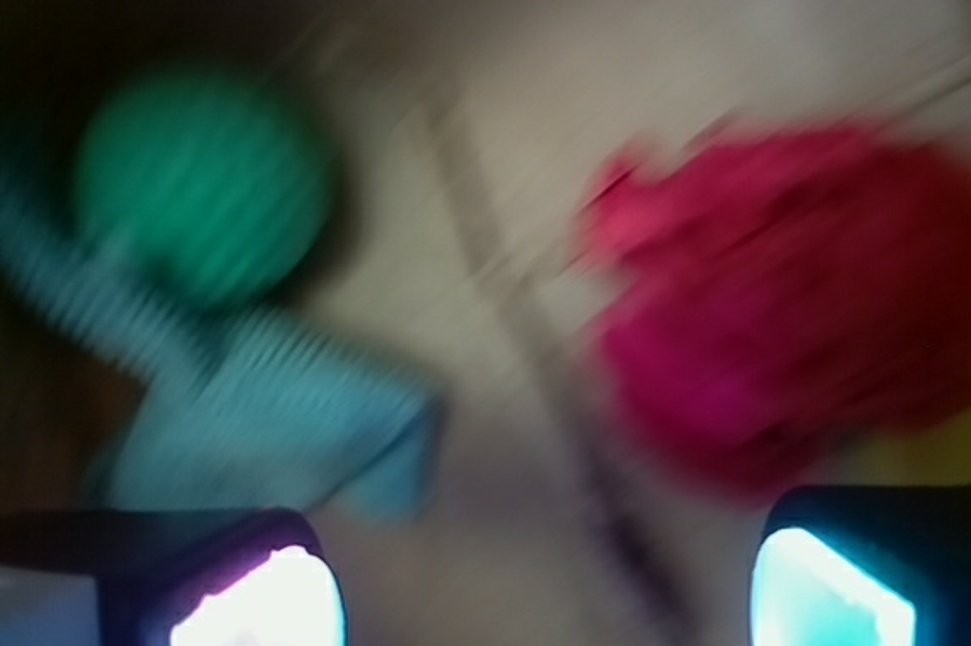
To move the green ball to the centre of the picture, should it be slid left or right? right
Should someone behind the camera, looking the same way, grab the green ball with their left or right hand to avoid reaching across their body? left
